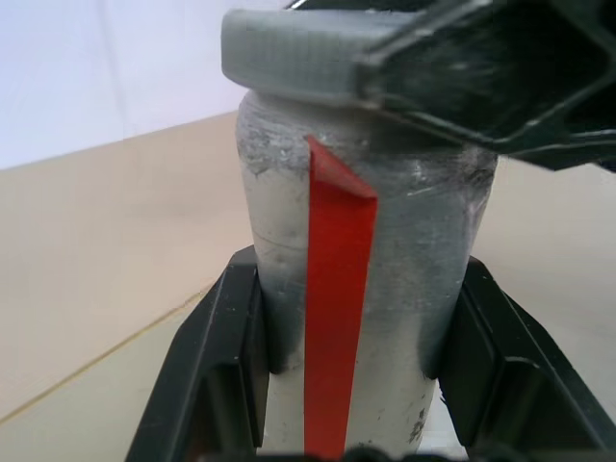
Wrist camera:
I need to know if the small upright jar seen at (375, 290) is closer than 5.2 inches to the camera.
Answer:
Yes.
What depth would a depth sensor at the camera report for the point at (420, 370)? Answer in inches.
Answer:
Approximately 3 inches.
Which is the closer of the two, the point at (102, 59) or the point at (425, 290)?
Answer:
The point at (425, 290).
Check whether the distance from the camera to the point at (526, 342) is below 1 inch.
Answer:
No.
